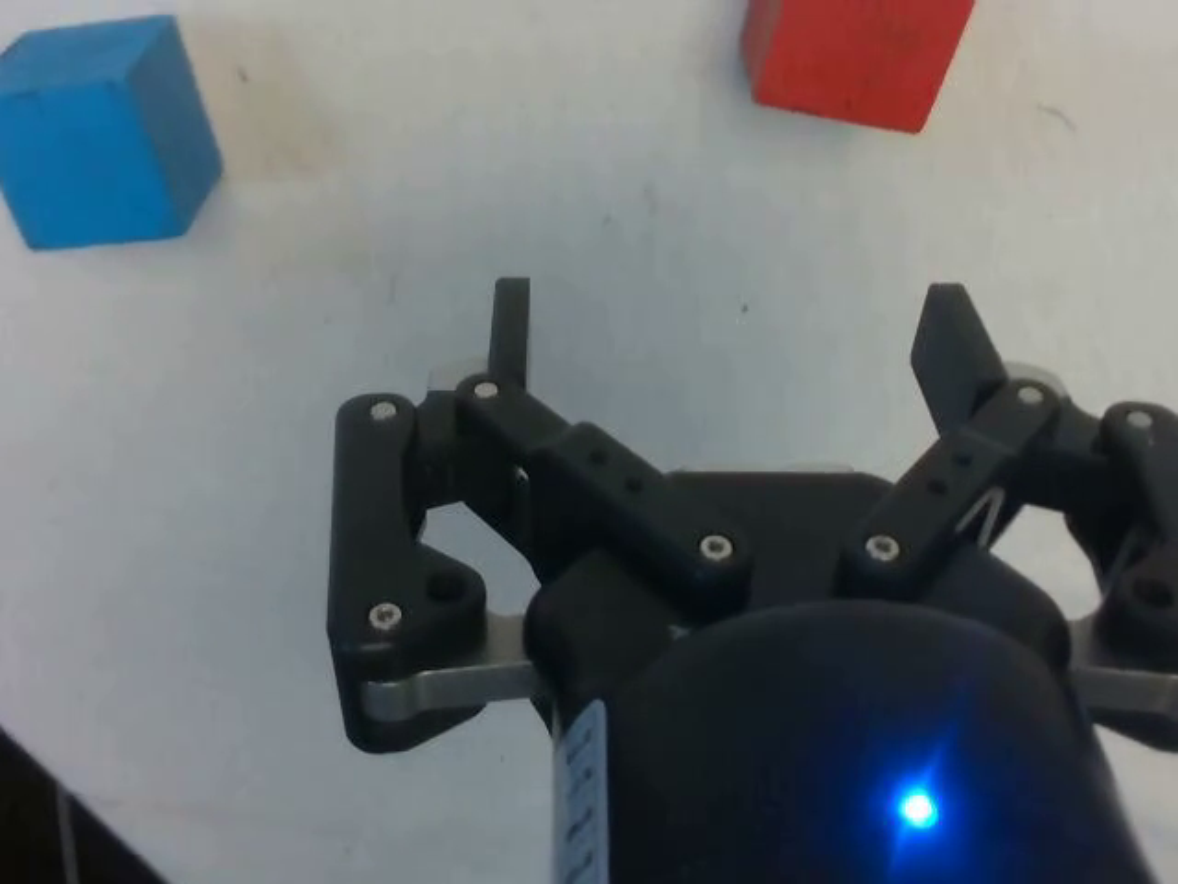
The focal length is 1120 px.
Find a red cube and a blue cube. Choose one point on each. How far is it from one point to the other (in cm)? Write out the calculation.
Red cube: pixel (854, 54), depth ≈ 29.7 cm
Blue cube: pixel (102, 129), depth ≈ 31.6 cm
Gap in the image plane ≈ 20.7 cm
Depth gap = 31.6 - 29.7 = 1.9 cm
Straight-line distance = sqrt(gap in the image plane^2 + depth gap^2) = sqrt(20.7^2 + 1.9^2) = 20.8 cm
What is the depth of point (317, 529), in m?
0.485
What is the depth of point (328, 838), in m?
0.643
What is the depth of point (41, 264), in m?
0.401
